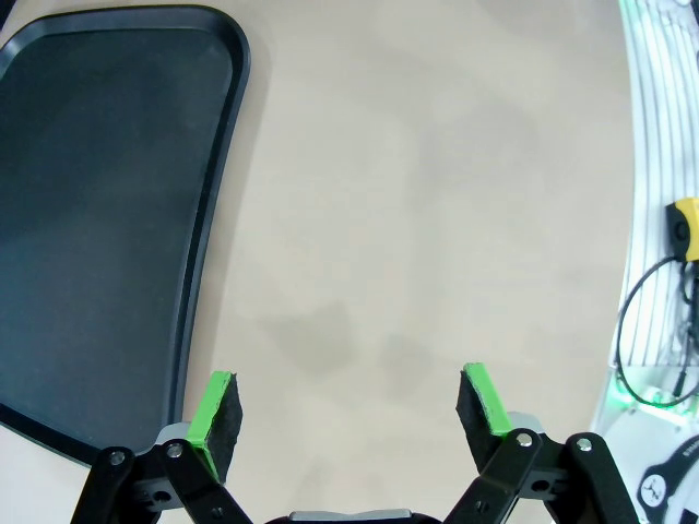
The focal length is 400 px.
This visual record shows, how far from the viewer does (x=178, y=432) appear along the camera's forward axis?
0.100 meters

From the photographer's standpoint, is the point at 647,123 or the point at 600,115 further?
the point at 647,123

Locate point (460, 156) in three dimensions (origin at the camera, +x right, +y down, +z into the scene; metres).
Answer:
(0.075, -0.075, 0.252)

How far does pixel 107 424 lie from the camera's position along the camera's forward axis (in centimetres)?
23.5

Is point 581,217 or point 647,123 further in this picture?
point 647,123

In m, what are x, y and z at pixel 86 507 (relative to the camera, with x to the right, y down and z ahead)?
(-0.062, 0.056, 0.066)

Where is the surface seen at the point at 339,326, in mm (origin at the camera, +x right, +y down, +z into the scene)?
(-6, 37, 248)

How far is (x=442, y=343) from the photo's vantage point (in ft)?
0.826

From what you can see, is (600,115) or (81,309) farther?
(600,115)

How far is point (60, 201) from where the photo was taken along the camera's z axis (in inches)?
9.14

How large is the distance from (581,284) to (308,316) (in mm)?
199

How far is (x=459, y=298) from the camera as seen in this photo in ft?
0.828

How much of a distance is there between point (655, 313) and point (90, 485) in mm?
580

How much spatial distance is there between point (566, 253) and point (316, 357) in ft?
0.626

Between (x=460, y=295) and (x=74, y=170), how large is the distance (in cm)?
28.7

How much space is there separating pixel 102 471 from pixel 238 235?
0.180 meters

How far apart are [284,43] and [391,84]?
81 millimetres

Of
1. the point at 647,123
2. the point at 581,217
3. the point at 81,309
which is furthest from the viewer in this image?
the point at 647,123

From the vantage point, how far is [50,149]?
231mm

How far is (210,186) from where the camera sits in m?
0.235

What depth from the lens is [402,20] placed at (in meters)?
0.249

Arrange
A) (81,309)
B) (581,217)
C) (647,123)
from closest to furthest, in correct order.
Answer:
(81,309) → (581,217) → (647,123)

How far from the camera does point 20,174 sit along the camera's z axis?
0.229m
